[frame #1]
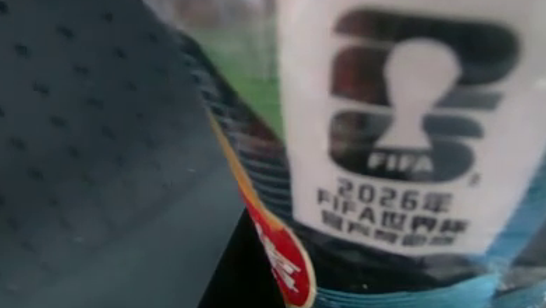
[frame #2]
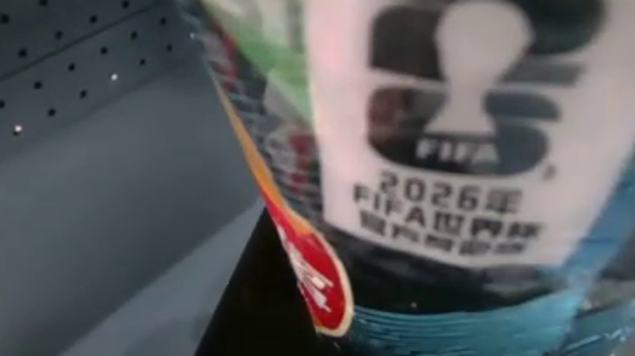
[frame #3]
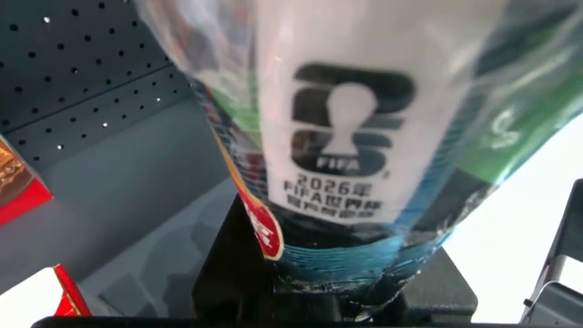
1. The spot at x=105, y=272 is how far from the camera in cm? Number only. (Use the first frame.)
33
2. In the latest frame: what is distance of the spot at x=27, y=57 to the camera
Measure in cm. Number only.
26
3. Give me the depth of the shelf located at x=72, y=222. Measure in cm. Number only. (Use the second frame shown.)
35
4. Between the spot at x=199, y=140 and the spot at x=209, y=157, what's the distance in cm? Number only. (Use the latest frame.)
3
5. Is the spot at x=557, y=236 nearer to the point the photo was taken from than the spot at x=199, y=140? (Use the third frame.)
Nope
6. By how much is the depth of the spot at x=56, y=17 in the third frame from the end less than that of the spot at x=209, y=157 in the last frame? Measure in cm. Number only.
9
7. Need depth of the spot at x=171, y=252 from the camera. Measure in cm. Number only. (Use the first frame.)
35
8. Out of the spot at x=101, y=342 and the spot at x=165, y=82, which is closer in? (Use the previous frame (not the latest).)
spot at x=101, y=342
